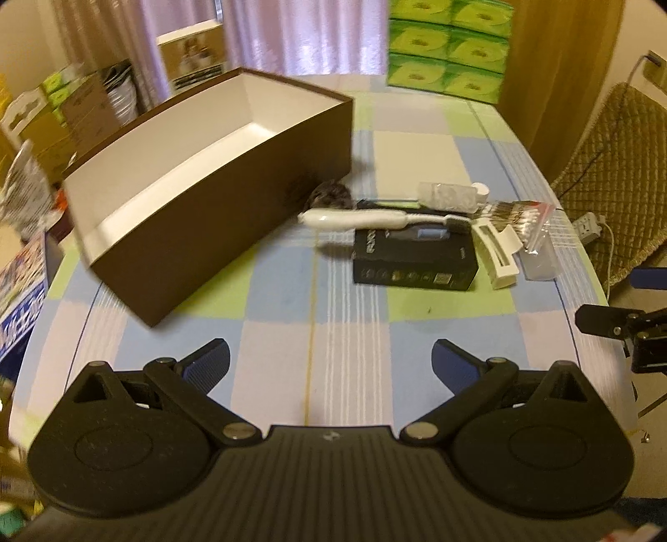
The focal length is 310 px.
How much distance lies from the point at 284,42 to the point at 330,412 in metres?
1.560

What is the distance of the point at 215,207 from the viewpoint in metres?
0.285

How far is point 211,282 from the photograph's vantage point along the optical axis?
13.23 inches

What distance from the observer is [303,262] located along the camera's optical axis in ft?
1.145

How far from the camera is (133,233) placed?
225 millimetres

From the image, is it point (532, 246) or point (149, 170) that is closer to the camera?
point (532, 246)

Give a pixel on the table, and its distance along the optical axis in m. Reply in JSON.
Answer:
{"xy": [267, 300], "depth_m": 0.322}

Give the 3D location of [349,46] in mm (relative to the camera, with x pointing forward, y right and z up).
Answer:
(1205, 85, 1049)

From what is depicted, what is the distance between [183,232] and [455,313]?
11.19 inches

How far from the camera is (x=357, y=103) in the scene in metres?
0.563

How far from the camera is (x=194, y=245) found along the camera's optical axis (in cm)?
29.0

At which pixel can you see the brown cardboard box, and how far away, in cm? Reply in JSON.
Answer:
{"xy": [217, 217], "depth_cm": 29.4}

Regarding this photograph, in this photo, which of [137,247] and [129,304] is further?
[129,304]

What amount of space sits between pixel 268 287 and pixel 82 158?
0.337 metres

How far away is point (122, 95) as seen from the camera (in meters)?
1.043

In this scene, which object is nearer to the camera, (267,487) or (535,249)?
(267,487)

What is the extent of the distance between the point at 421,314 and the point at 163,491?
297mm

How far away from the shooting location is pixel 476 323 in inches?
11.80

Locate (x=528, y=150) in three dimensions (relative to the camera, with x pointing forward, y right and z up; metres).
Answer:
(0.812, 0.641, 0.380)
